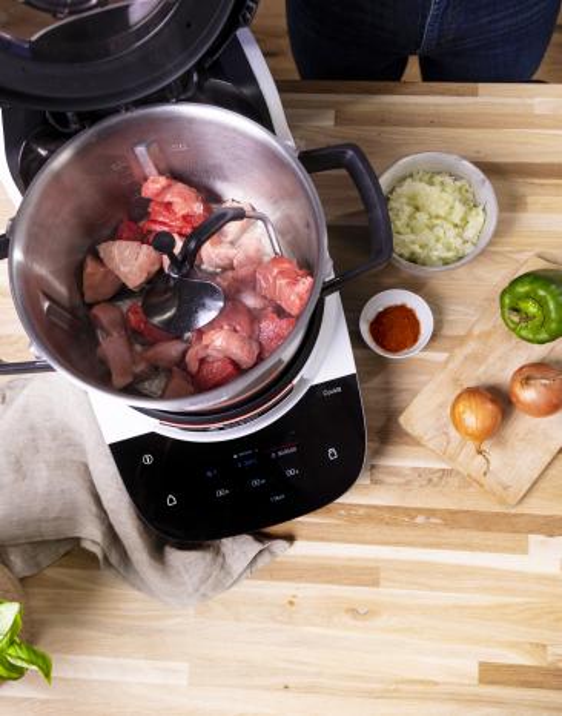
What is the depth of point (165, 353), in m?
0.97
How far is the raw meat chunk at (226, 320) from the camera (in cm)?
95.5
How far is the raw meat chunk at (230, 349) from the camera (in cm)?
93.5
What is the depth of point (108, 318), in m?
1.00
